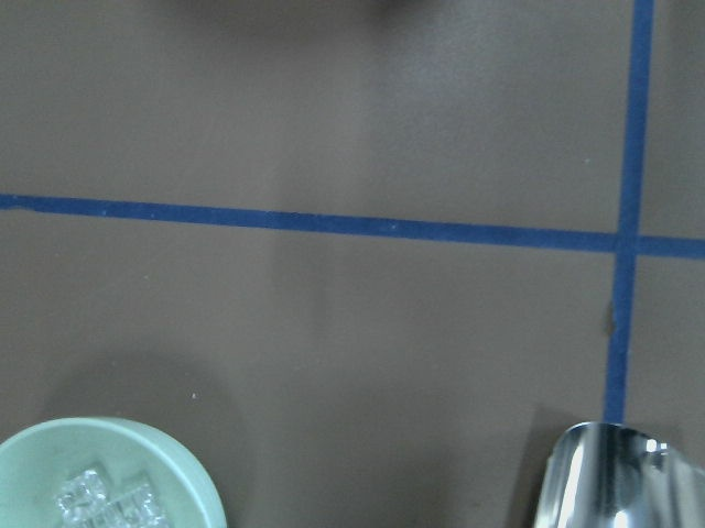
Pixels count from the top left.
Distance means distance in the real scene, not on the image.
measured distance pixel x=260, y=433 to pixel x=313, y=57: 0.211 m
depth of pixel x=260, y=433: 0.276 m
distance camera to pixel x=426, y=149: 0.274 m
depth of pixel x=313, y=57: 0.287 m
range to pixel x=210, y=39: 0.296 m
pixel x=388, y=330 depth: 0.271 m
